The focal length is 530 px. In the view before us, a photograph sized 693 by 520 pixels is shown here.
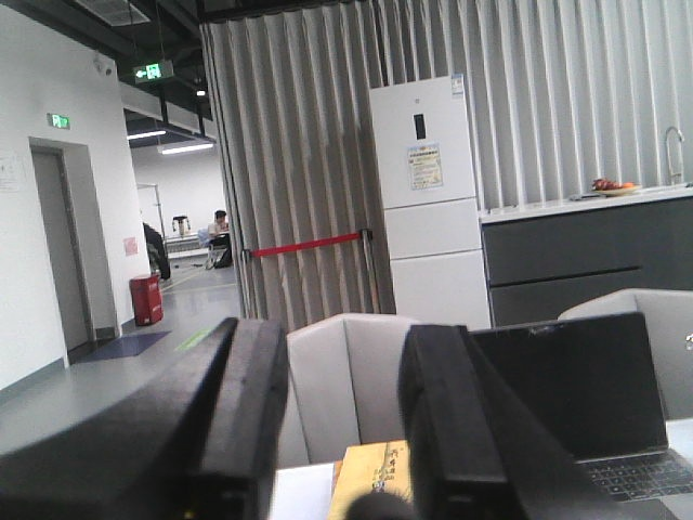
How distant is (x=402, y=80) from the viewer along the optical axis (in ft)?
12.519

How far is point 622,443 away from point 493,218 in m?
2.761

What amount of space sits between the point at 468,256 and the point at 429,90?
1.069m

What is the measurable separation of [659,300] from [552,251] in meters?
2.434

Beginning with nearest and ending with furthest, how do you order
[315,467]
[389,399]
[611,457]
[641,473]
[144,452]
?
[144,452] < [641,473] < [611,457] < [315,467] < [389,399]

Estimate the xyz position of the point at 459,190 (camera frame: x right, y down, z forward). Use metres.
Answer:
(0.708, -0.289, 3.355)

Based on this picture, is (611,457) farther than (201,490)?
Yes

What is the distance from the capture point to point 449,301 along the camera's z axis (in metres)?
3.435

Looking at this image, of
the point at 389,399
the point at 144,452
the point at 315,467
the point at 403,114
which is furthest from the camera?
the point at 403,114

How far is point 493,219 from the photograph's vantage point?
3.476 m

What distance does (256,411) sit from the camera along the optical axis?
0.086m

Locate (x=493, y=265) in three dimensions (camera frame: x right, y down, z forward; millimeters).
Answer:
(959, 198, 3501)

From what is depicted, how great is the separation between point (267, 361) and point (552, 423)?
832 mm

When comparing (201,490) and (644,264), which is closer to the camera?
(201,490)

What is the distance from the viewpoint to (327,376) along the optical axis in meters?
1.196

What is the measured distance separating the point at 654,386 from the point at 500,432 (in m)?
0.880

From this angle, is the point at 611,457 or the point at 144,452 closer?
the point at 144,452

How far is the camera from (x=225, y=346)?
10.1 centimetres

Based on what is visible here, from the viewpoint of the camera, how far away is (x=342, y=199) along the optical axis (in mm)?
4035

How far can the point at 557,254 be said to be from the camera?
11.348 feet

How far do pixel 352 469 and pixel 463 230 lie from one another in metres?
2.749

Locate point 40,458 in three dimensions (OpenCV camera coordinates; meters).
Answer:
(-0.038, 0.027, 0.066)

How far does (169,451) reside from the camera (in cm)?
7.1
